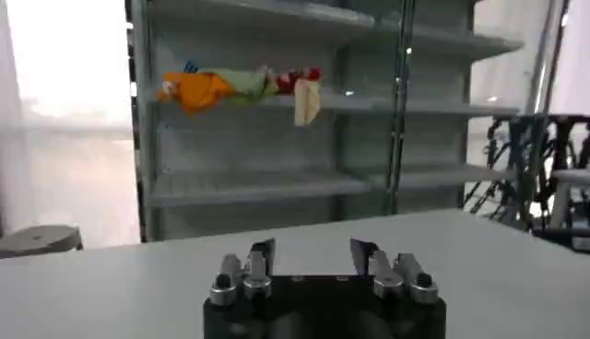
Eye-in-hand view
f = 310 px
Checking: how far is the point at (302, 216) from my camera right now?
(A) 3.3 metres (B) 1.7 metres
(B)
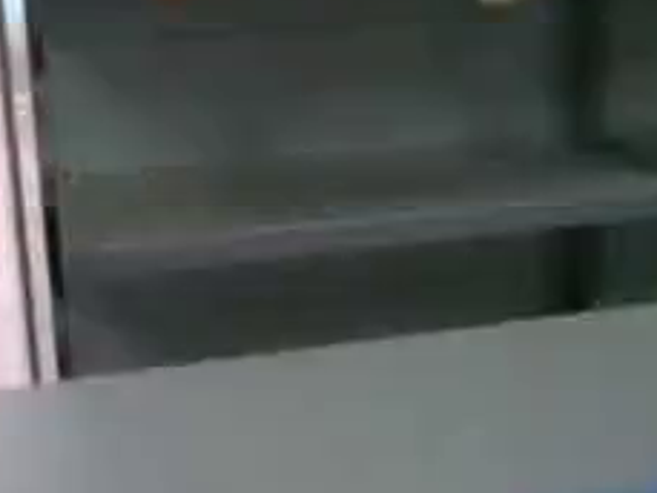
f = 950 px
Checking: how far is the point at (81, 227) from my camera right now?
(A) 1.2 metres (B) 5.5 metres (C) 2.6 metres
(A)
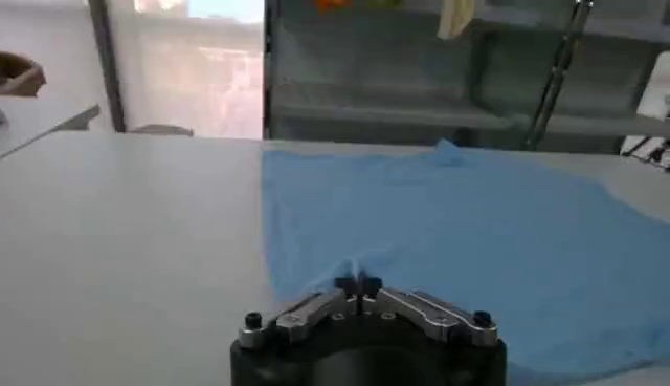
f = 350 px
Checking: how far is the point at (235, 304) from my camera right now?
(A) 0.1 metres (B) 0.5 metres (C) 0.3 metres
(C)
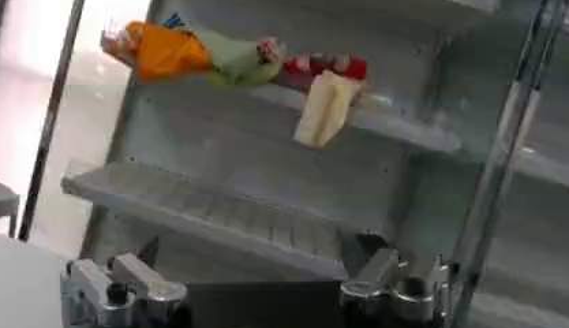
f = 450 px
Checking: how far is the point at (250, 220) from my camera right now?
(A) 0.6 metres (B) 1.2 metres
(B)
